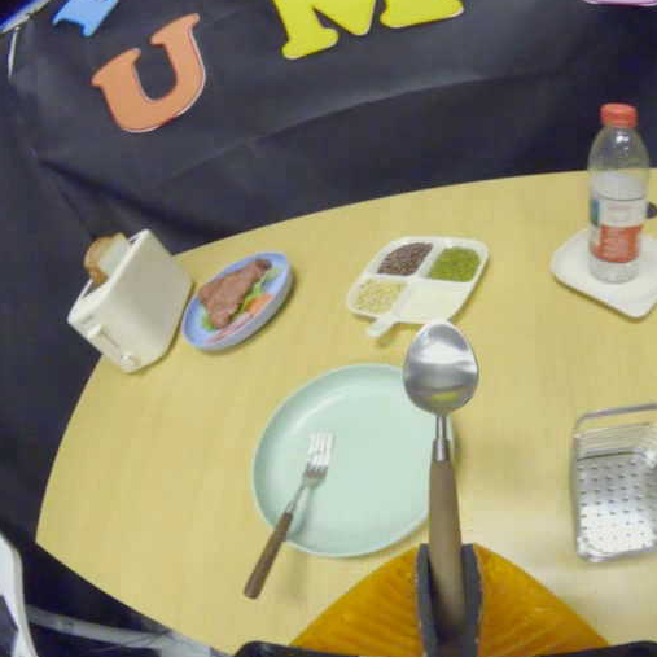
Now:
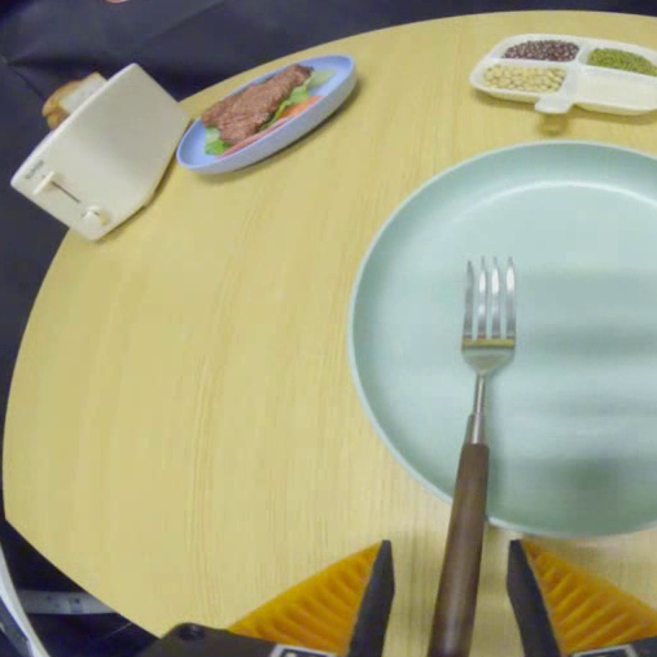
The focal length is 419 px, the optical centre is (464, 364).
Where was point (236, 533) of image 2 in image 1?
[202, 551]
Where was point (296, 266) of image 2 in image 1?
[244, 423]
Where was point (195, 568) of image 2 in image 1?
[178, 569]
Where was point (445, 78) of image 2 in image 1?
[343, 286]
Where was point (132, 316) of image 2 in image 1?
[157, 433]
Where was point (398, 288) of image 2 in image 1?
[281, 444]
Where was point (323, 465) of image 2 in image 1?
[244, 523]
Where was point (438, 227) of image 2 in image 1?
[303, 413]
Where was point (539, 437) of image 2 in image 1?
[327, 519]
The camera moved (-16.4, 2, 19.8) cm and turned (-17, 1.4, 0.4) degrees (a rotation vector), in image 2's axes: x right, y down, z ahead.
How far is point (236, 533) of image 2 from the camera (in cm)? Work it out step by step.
Same point in image 1: (202, 551)
Lens distortion: too large to triangulate
Estimated depth: about 18.1 cm
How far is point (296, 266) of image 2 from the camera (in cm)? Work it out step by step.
Same point in image 1: (244, 423)
Lens distortion: too large to triangulate
Estimated depth: about 23.9 cm
